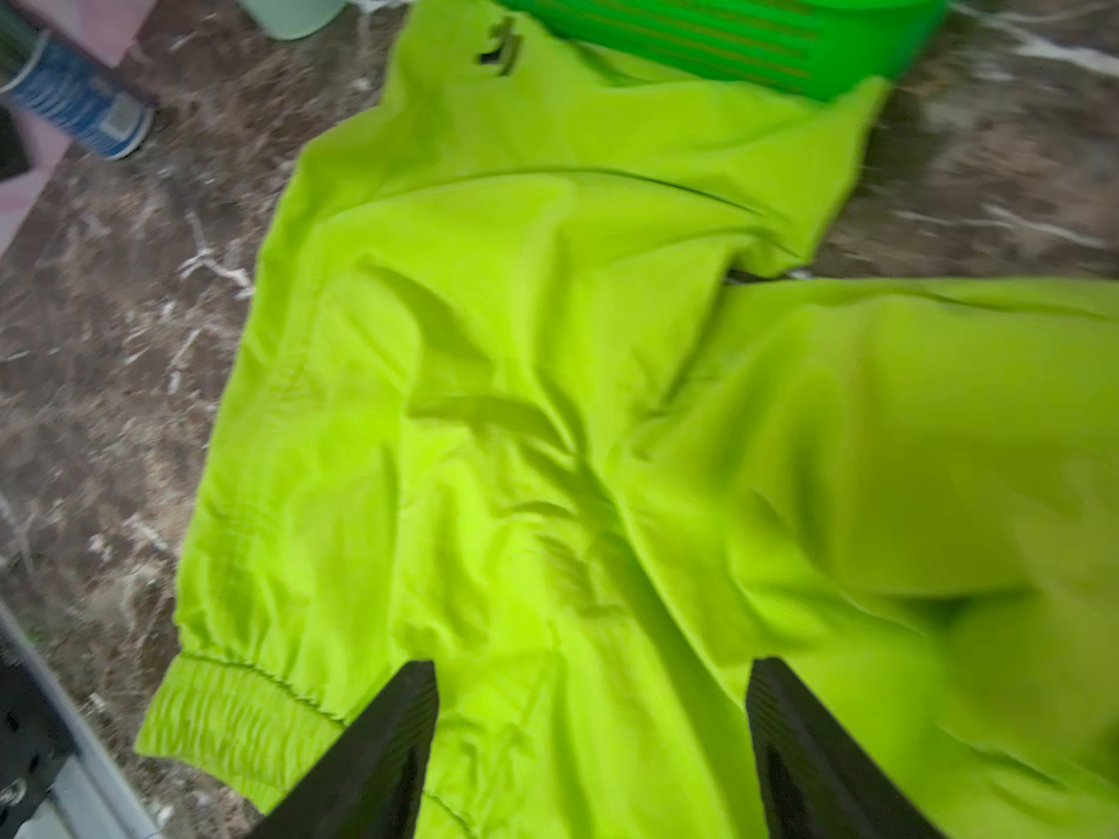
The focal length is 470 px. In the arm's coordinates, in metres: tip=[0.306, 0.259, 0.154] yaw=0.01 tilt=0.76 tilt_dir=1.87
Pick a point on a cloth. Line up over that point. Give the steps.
Cloth: at (573, 470)
Spot straight below the gripper: (659, 615)
Error right in the image: about -0.040 m
Error up in the image: about 0.062 m
Image right, in the arm's axes = (cos(yaw), sin(yaw)) = (cos(0.01), sin(0.01)) = (1.000, 0.010)
Image up, in the arm's axes = (-sin(yaw), cos(yaw)) = (-0.010, 1.000)
Move = error right * image right + error up * image up = -0.040 * (1.000, 0.010) + 0.062 * (-0.010, 1.000) = (-0.041, 0.062) m
Goal = tip + move = (0.306, 0.259) + (-0.041, 0.062) = (0.265, 0.321) m
Length of the move = sqrt((-0.041)^2 + 0.062^2) = 0.074 m
Already lined up (within 0.02 m)? 0.074 >= 0.02, so no
